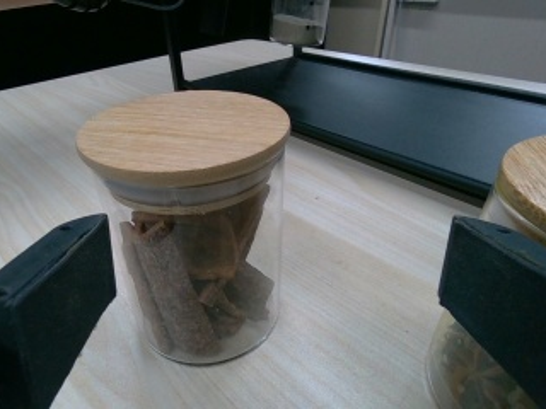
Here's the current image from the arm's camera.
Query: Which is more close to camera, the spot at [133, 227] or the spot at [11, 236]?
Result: the spot at [133, 227]
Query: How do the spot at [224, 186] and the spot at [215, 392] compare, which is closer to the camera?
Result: the spot at [224, 186]
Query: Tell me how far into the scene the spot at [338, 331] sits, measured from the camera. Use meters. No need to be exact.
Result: 0.16 m
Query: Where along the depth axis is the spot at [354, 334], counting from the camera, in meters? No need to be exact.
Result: 0.16 m
